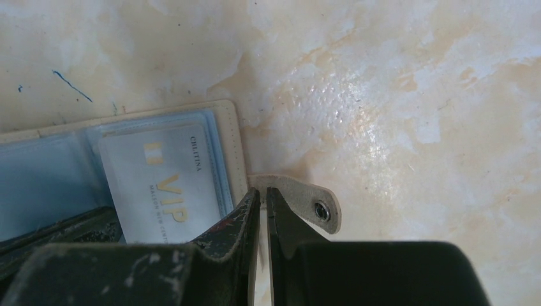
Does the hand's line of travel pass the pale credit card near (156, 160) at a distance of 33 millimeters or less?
nope

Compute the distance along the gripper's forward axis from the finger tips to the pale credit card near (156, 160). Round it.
About 1 centimeter, forward only.

